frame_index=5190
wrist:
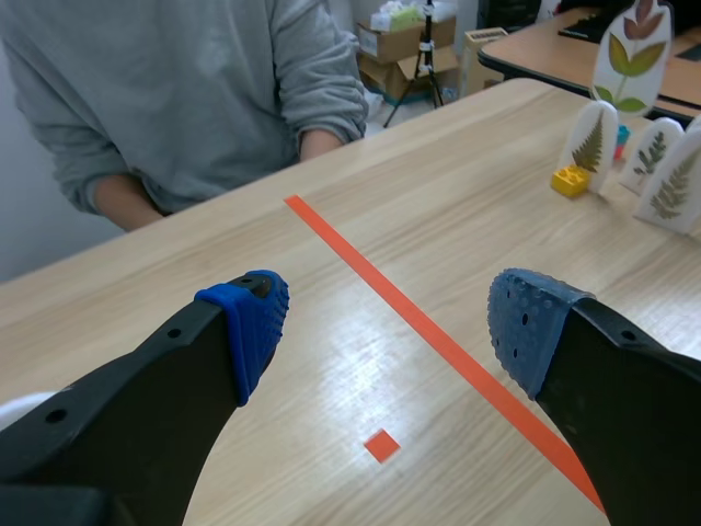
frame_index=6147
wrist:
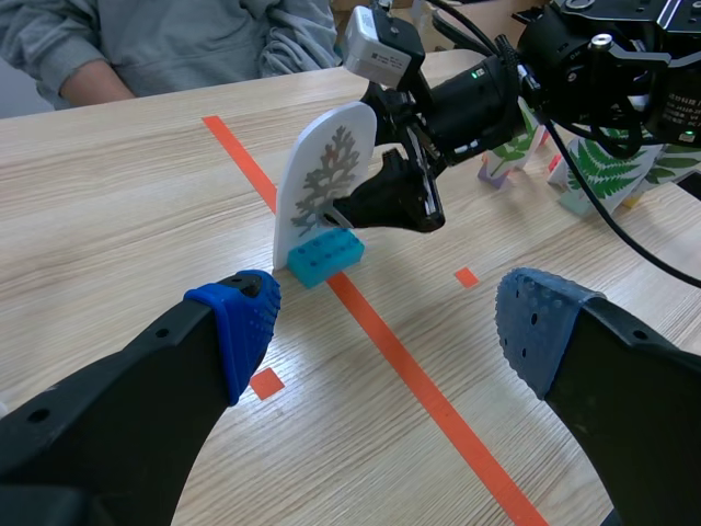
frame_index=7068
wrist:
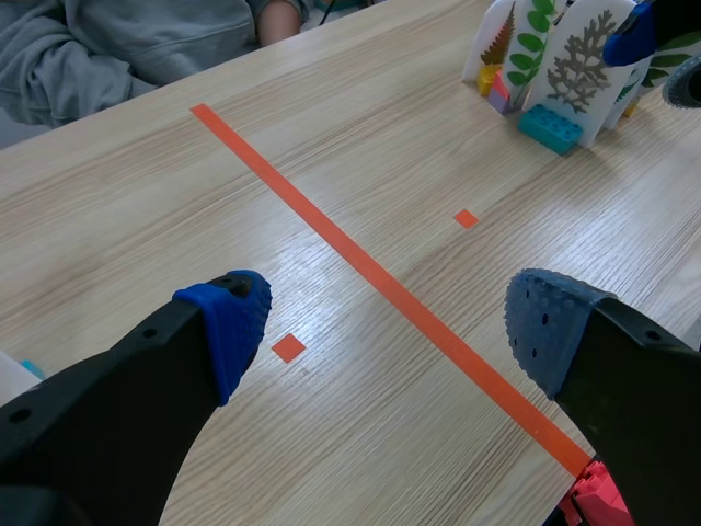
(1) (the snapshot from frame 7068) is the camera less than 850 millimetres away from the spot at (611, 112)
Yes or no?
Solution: Yes
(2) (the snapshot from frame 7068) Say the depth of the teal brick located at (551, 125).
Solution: Approx. 493 millimetres
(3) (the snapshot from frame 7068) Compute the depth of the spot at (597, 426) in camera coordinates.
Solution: Approx. 91 millimetres
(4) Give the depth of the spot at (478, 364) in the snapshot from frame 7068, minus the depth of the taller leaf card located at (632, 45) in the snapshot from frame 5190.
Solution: -148 millimetres
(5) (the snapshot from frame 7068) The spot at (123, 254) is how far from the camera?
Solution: Approx. 394 millimetres
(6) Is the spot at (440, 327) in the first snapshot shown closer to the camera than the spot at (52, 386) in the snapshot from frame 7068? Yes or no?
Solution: No
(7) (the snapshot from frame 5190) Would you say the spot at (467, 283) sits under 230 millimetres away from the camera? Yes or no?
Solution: No
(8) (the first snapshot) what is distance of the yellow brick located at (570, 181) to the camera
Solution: Approx. 527 millimetres
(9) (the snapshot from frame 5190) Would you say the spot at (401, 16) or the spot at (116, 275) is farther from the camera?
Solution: The spot at (401, 16)
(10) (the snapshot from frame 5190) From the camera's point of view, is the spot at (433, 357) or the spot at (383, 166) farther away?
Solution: The spot at (383, 166)
